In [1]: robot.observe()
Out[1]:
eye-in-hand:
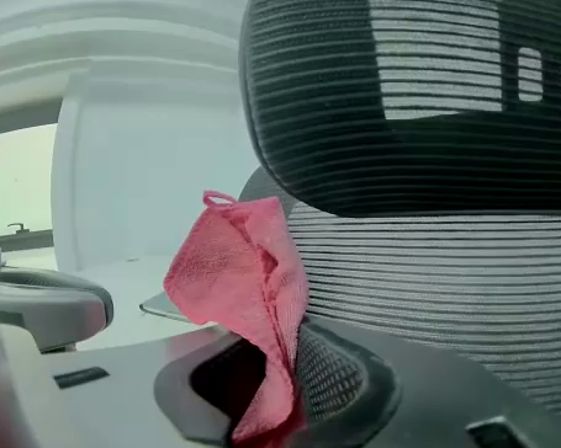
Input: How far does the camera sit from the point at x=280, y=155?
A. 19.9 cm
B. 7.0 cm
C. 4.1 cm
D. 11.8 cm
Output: B
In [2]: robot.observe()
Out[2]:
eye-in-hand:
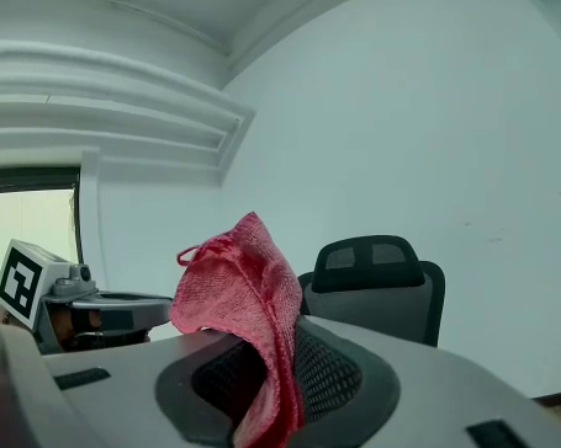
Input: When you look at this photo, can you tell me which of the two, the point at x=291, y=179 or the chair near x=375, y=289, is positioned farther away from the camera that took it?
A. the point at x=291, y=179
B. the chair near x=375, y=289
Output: A
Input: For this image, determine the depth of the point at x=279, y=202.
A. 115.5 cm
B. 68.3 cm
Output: A
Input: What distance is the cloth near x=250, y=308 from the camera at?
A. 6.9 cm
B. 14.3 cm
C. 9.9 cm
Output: C
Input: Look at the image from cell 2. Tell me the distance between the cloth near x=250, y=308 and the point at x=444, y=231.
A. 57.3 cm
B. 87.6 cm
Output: B
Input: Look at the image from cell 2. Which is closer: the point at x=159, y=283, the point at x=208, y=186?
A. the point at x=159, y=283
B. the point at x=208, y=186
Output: A
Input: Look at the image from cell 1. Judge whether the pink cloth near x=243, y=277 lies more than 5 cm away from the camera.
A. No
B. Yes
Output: B
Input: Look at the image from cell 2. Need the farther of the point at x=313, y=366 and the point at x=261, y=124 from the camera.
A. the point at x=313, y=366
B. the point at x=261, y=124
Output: B
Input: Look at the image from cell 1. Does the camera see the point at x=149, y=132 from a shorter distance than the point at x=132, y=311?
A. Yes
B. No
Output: B
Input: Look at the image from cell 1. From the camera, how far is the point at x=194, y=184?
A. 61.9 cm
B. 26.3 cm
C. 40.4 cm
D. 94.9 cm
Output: D
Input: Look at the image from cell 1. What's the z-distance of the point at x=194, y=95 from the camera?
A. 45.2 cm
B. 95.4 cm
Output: B
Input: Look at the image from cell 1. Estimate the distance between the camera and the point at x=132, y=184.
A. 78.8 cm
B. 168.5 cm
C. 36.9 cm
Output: A
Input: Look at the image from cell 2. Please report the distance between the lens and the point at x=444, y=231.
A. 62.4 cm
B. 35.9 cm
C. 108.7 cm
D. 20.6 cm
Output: A
